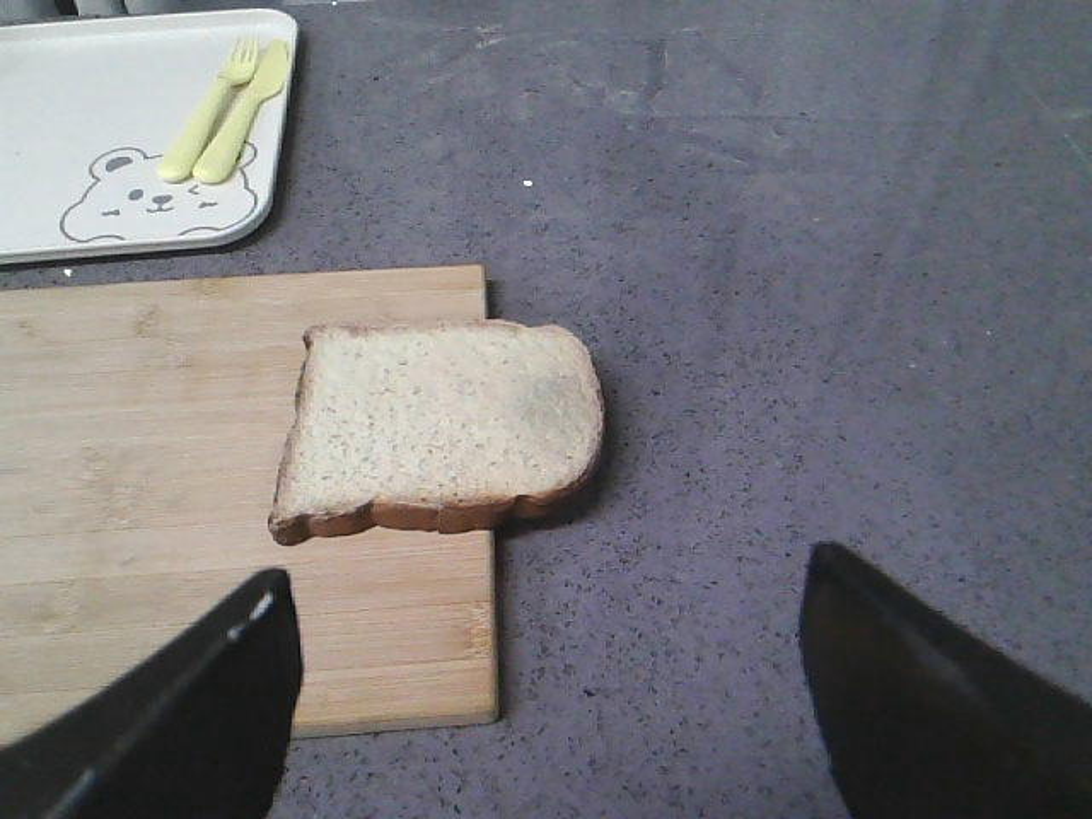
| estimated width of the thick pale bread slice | 13.6 cm. |
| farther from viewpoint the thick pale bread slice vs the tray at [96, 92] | The tray. |
